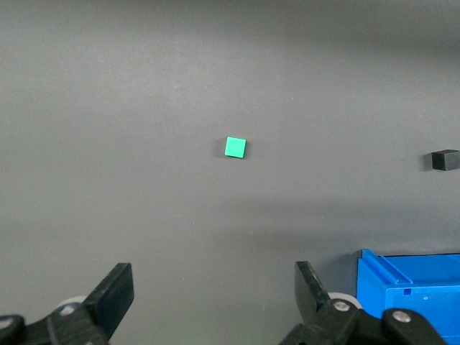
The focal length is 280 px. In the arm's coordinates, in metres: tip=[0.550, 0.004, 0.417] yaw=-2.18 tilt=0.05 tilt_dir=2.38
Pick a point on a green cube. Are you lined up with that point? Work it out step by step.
Green cube: pixel (235, 146)
Going straight down, the gripper lands at: (229, 178)
Error right in the picture ≈ 0.015 m
Error up in the picture ≈ 0.066 m
Picture right, in the arm's axes = (cos(yaw), sin(yaw)) = (cos(-2.18), sin(-2.18)) = (-0.572, -0.820)
Picture up, in the arm's axes = (-sin(yaw), cos(yaw)) = (0.820, -0.572)
Move = error right * picture right + error up * picture up = 0.015 * (-0.572, -0.820) + 0.066 * (0.820, -0.572) = (0.046, -0.050) m
Target = tip + move = (0.550, 0.004) + (0.046, -0.050) = (0.596, -0.046) m
Length of the move = sqrt(0.046^2 + (-0.050)^2) = 0.068 m
Lined up (within 0.02 m)? 0.068 >= 0.02, so no
